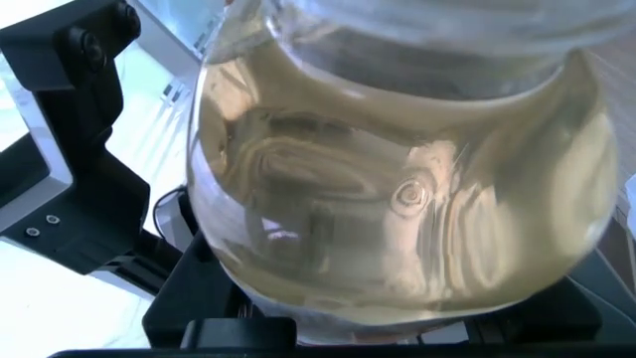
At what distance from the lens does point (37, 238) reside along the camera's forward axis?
0.844ft

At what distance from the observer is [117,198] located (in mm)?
263

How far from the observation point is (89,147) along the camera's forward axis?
22.9 centimetres

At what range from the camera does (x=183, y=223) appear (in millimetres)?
629

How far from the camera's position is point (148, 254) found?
305 millimetres

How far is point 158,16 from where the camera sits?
1604mm

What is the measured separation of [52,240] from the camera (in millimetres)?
260

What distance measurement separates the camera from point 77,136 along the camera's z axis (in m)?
0.214

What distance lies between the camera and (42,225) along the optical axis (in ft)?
0.819
